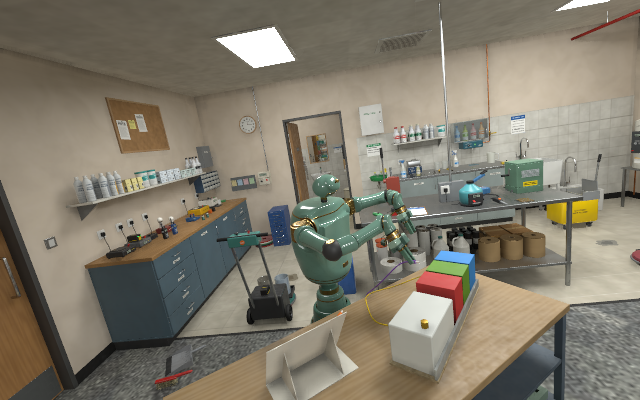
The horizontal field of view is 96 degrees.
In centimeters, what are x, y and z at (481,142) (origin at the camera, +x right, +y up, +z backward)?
(253.9, 90.4, -457.4)

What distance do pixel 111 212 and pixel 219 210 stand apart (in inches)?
54.86

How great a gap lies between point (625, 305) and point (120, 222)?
15.342ft

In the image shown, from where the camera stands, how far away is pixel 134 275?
8.545ft

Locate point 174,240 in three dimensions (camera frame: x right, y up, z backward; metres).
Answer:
(-1.483, -0.413, -2.965)

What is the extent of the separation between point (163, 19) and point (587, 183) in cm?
514.2

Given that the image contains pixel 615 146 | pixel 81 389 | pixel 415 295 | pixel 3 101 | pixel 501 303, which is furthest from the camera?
pixel 615 146

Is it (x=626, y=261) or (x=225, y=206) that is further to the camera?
(x=225, y=206)

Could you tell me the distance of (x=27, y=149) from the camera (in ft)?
7.453

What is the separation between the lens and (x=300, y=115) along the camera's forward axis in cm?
490.6

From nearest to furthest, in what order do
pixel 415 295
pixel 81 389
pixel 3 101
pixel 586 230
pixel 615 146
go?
pixel 415 295, pixel 3 101, pixel 81 389, pixel 586 230, pixel 615 146

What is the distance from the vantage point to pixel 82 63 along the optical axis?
2731 mm

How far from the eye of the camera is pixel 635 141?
13.180 ft

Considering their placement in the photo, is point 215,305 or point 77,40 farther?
point 215,305

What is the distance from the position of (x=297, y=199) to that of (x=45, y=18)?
3.787m

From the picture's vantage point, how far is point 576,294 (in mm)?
2575

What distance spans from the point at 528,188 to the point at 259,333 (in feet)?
9.633

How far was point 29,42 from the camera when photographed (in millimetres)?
2169

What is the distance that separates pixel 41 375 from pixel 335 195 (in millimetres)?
6114

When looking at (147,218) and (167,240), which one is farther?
(147,218)

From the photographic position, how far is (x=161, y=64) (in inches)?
121.98

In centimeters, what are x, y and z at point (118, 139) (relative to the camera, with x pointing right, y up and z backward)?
(-219.9, 66.0, -317.5)

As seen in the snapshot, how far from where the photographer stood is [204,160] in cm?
487.9
